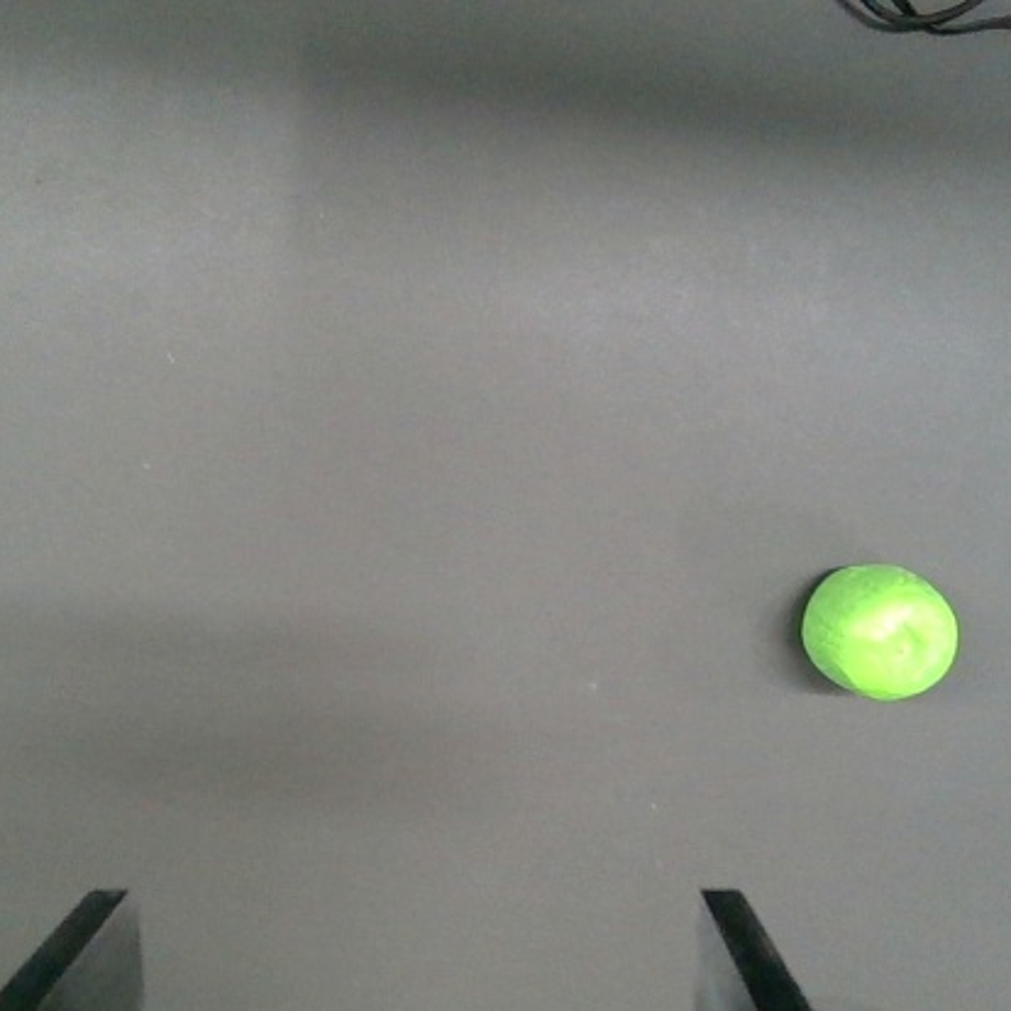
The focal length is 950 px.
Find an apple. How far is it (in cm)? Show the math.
Position in the image: (877, 628)
Endpoints: (809, 595), (951, 666)
Size in pixels = √((951 - 809)² + (666 - 595)²) = 159 px
Physical size ≈ 8.0 cm
Depth = focal length · physical size / size in pixels = 950 · 8.0 / 159 = 47.8 cm
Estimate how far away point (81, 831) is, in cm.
59.5
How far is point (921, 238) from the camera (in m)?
0.505
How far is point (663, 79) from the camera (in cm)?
49.4
